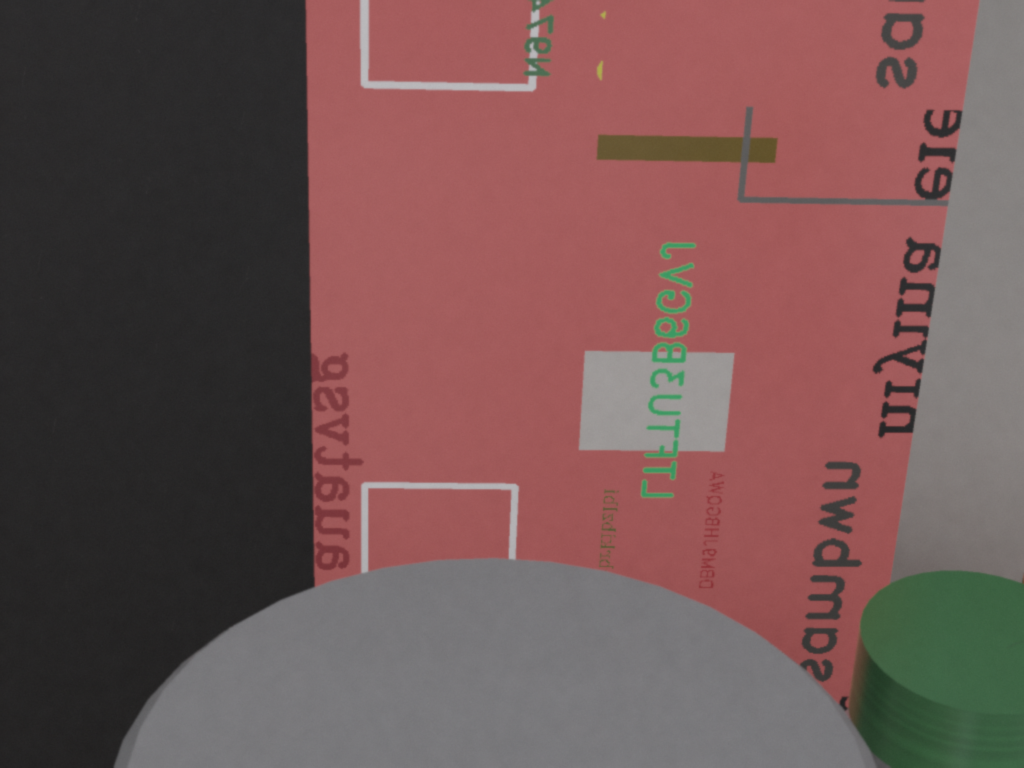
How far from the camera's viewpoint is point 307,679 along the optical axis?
0.772 ft

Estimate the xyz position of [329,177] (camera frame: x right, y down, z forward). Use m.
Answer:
(-0.028, -0.031, 0.327)

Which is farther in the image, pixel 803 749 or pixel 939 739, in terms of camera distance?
pixel 939 739

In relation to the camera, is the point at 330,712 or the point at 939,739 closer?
the point at 330,712

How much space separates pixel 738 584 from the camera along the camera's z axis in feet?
1.211

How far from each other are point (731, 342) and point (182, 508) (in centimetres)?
64.8

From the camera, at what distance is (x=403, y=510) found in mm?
359

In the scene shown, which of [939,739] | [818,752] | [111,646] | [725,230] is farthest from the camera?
[111,646]

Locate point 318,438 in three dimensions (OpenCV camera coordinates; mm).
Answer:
(-32, 9, 351)

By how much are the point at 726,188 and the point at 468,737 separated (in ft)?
0.421

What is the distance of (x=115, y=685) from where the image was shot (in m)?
0.946

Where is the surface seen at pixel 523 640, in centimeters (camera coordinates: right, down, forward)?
(0.1, 2.9, 24.3)

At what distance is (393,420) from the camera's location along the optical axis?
0.350 metres

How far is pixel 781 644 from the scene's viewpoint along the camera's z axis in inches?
14.81

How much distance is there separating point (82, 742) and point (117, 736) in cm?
3.0

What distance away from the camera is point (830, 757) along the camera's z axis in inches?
8.94

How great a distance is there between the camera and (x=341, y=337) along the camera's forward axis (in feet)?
1.121

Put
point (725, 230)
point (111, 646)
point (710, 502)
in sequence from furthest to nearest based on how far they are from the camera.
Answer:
point (111, 646) > point (710, 502) > point (725, 230)

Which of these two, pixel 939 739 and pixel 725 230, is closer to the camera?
pixel 939 739

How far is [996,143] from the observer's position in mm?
690

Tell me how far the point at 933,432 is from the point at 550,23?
251 mm

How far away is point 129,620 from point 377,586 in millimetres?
714
